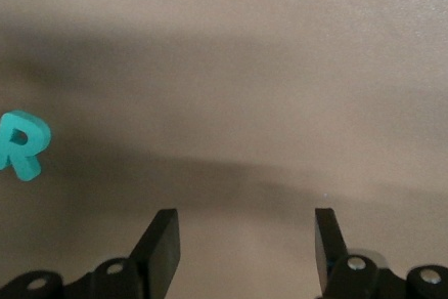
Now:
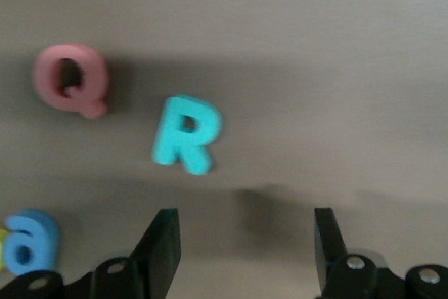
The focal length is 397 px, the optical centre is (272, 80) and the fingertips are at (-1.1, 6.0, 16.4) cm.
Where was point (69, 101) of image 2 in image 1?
out of view
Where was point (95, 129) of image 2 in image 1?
out of view
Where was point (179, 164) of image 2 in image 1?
[11, 169]
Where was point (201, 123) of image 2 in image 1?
[31, 136]
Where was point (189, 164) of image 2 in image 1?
[19, 171]
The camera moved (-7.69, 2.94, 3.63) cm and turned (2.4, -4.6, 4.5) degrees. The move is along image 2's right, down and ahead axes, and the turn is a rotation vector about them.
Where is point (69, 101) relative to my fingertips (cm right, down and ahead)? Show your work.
Same point in image 1: out of view, so can't triangulate
Estimated depth ≈ 18.7 cm
Right of the camera = (x - centre x) · depth / focal length = (69 - 272) · 18.7 / 397 = -9.6 cm
Down from the camera = (y - centre y) · depth / focal length = (101 - 80) · 18.7 / 397 = 1.0 cm
Offset = (right, down, depth) - fingertips = (-9.6, 1.0, 18.7) - (-1.1, 6.0, 16.4) = (-8.5, -5.0, 2.3) cm
Would closing now pinch that exact spot? no
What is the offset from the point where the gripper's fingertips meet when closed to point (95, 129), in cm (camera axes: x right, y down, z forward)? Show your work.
Same point in image 1: out of view, so can't triangulate
Estimated depth ≈ 19.7 cm
Right of the camera = (x - centre x) · depth / focal length = (95 - 272) · 19.7 / 397 = -8.8 cm
Down from the camera = (y - centre y) · depth / focal length = (129 - 80) · 19.7 / 397 = 2.4 cm
Offset = (right, down, depth) - fingertips = (-8.8, 2.4, 19.7) - (-1.1, 6.0, 16.4) = (-7.7, -3.6, 3.3) cm
Would closing now pinch that exact spot? no
